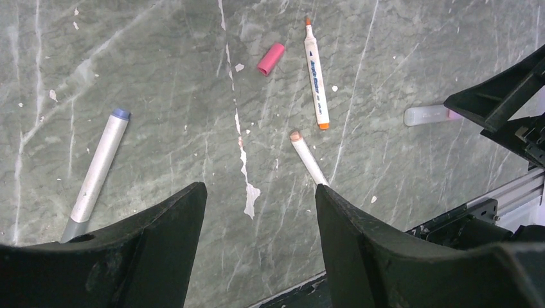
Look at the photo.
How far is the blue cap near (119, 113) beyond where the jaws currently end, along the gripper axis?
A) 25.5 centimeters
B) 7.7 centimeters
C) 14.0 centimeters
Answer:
B) 7.7 centimeters
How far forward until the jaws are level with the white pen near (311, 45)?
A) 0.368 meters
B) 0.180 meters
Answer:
B) 0.180 meters
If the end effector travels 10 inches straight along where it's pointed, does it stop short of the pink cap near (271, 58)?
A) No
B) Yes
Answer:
A) No
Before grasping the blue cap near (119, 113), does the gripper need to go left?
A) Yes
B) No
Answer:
A) Yes
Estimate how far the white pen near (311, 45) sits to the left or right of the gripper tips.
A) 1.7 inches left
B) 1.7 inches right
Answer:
B) 1.7 inches right
